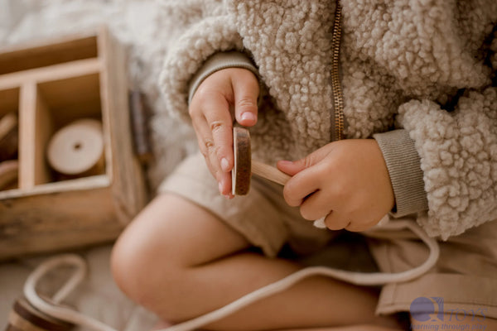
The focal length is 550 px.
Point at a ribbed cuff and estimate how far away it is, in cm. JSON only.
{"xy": [403, 171], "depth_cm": 40.7}
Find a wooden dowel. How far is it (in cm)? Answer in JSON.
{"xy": [269, 172], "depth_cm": 39.2}
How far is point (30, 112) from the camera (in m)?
0.547
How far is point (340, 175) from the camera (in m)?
0.402
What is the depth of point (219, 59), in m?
0.433
